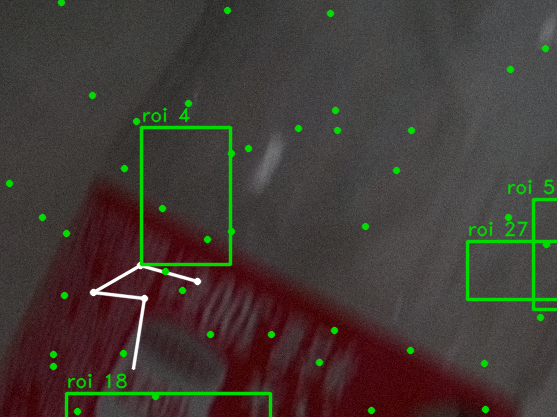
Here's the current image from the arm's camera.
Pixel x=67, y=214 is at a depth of 4.9in.
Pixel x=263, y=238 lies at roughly 3.0in from the camera.
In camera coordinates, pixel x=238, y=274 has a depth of 2.8in.
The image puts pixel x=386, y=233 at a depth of 3.3in.
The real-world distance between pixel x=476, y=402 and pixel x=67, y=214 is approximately 3.0in.
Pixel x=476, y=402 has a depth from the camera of 3.0in.
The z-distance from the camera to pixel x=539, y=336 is 5.5in.
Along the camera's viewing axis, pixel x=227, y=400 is 2.8in out.
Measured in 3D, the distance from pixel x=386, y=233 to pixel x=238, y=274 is 0.8in.
